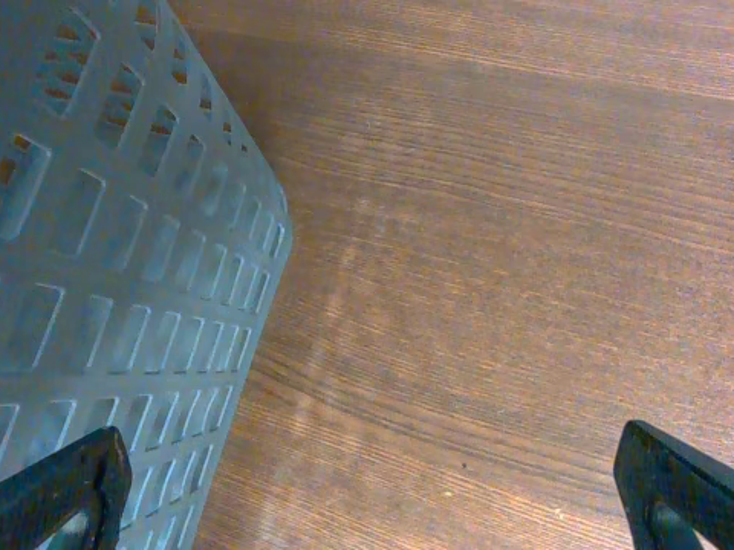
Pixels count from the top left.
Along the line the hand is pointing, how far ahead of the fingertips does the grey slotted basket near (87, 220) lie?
The grey slotted basket near (87, 220): 3.1 inches.

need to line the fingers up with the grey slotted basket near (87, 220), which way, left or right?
Left!

